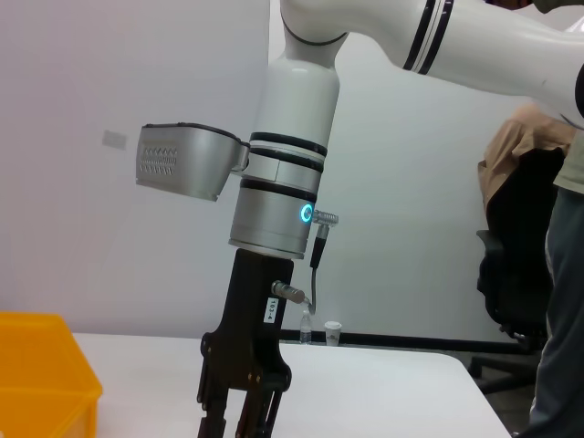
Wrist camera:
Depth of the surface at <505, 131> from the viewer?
Approx. 99.1 inches.
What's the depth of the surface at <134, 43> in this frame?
Approx. 28.4 inches.
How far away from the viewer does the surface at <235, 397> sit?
Approx. 22.7 inches.
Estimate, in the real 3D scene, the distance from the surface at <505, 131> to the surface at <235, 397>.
Approx. 89.7 inches.
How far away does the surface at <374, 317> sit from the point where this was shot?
Approx. 110.4 inches.
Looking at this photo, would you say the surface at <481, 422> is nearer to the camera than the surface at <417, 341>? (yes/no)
Yes.
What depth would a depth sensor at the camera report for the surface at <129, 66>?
Approx. 28.6 inches.
